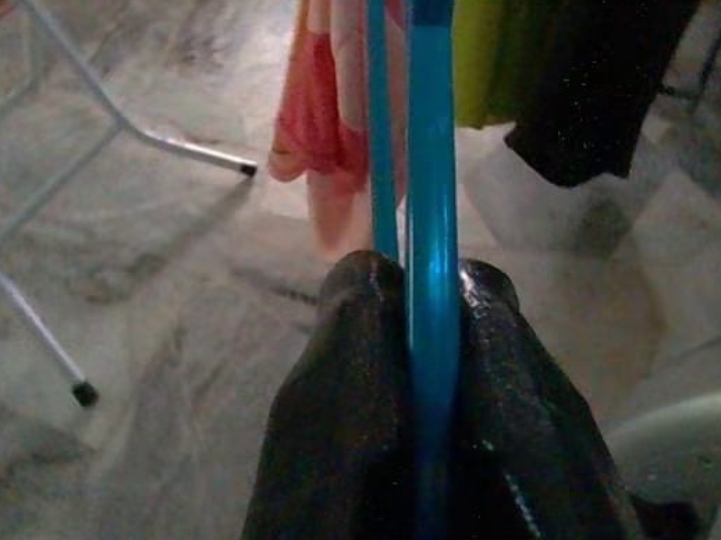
Distance of the surface at (46, 447) from camera < 2000 mm?
=> yes
Give me the direct distance from the blue bar at (430, 125) to the surface at (681, 369). [millimeters] A rough figure will do. Digits only.
=> 320
Distance from camera: which is greater, the blue bar at (430, 125) or the surface at (36, 400)?
=> surface at (36, 400)
How far is the surface at (267, 443) from me, looking through this camera? [millimeters] A rough figure will do. Digits only.
=> 60
